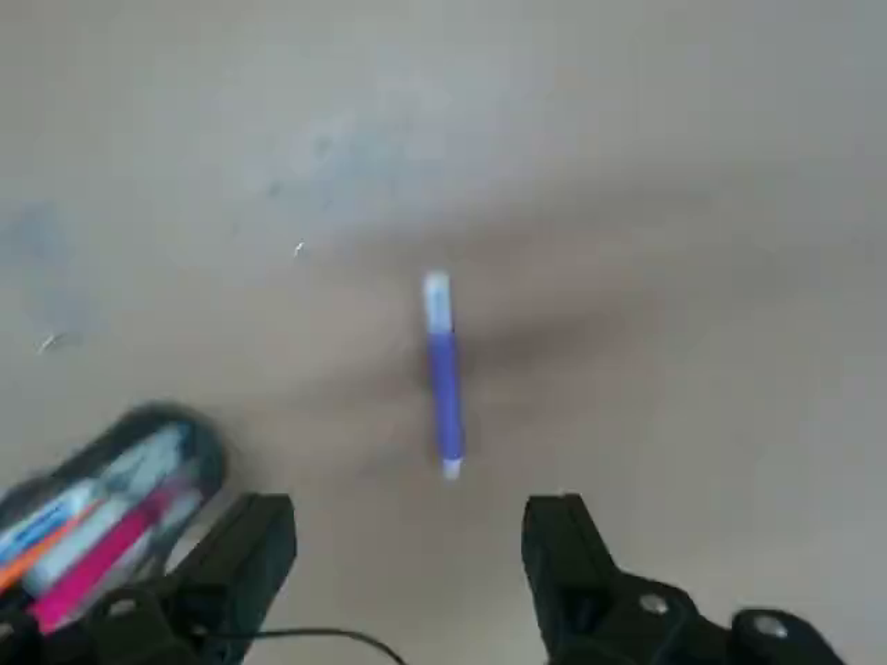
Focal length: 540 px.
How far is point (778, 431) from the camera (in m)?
0.366
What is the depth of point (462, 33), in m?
0.295
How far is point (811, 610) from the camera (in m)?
0.410
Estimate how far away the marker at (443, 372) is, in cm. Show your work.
True span ≈ 14.6 cm
Edges: (434, 270), (453, 479)
Span in the image = √((453 - 434)² + (479 - 270)²) = 210 px
Depth = focal length · true span / span in the image = 540 · 14.6 / 210 = 37.5 cm
